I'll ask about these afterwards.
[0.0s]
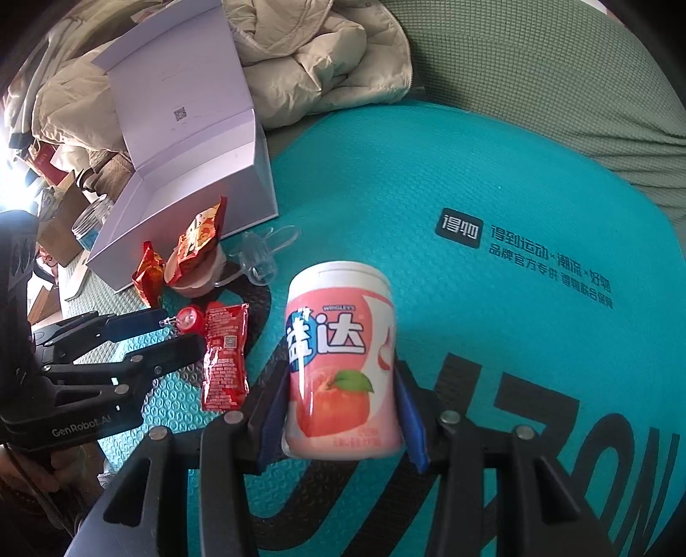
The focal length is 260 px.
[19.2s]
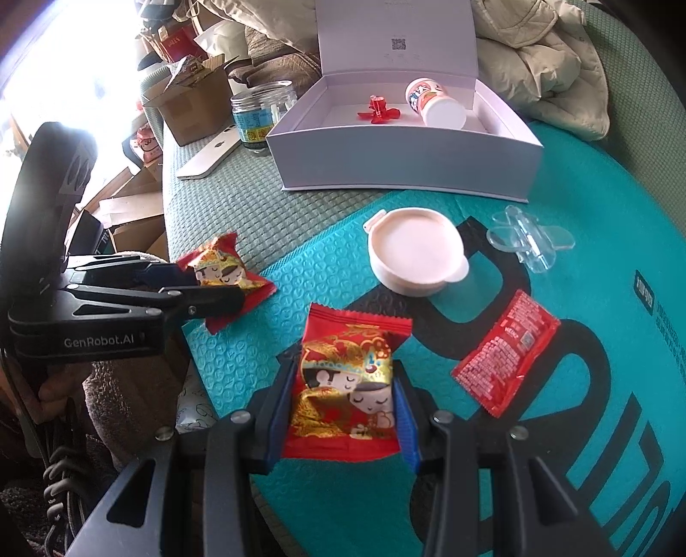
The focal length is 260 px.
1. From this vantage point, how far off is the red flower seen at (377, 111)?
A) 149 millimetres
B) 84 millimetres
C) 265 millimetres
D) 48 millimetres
C
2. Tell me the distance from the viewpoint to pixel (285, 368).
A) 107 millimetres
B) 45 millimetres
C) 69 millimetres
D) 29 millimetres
A
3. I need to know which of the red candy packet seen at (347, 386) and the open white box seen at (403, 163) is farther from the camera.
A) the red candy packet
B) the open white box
B
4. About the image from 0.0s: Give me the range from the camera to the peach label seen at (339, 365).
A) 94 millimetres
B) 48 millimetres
A
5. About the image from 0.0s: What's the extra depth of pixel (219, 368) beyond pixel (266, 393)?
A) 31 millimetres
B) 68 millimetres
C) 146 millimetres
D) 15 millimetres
B
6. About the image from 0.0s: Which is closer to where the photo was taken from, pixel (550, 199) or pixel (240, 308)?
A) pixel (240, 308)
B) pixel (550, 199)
A
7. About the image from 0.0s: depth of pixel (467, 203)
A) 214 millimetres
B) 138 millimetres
A
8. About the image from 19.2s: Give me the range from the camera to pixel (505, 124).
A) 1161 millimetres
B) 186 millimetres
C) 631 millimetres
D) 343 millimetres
B
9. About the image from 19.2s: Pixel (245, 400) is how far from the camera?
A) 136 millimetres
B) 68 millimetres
A
